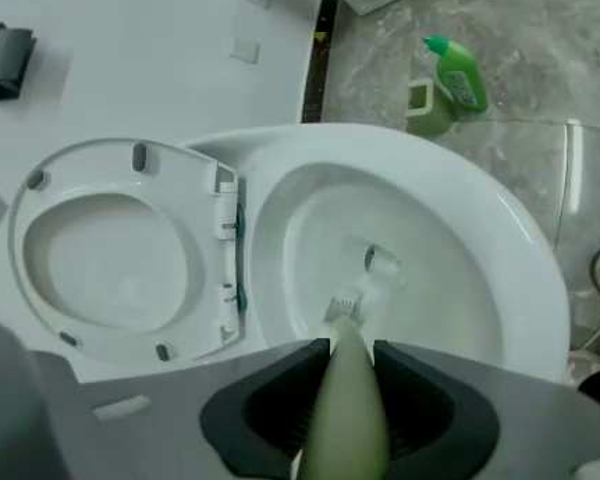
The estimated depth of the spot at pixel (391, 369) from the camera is 8.0 cm.
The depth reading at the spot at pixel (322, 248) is 34.0 cm.
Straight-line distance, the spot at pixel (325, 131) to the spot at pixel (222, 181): 18.1 cm.
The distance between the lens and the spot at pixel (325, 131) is 19.4 cm.
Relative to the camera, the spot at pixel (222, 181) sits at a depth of 30.9 cm.
